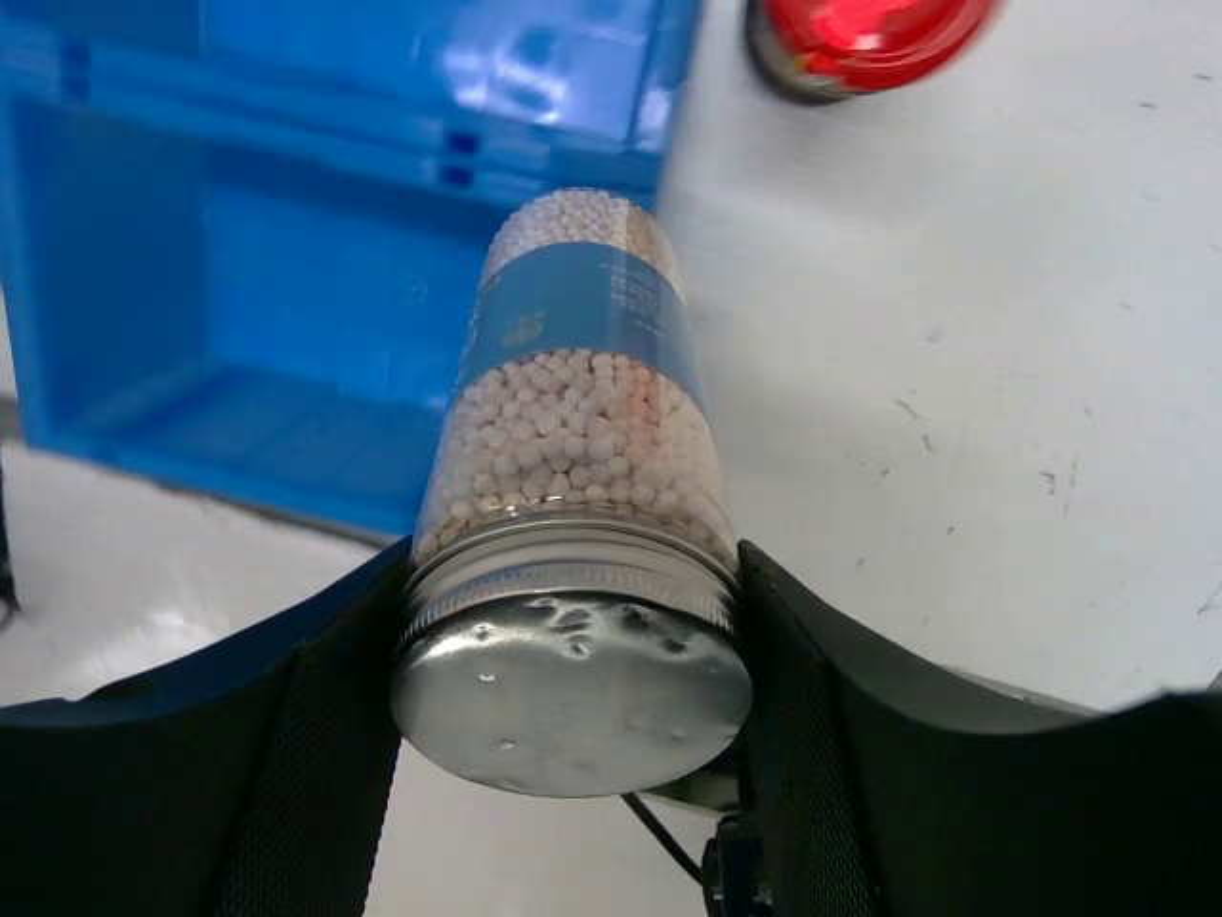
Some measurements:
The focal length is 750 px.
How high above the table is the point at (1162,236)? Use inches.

Approx. 0.0 in

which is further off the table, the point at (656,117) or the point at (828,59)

The point at (828,59)

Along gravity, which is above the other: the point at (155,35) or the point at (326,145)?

The point at (326,145)

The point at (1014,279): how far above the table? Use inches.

Approx. 0.0 in

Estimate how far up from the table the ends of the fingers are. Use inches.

Approx. 9.7 in

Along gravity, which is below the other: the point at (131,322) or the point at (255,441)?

The point at (131,322)

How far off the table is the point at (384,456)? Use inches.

Approx. 2.5 in

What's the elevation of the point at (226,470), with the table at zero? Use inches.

Approx. 4.2 in

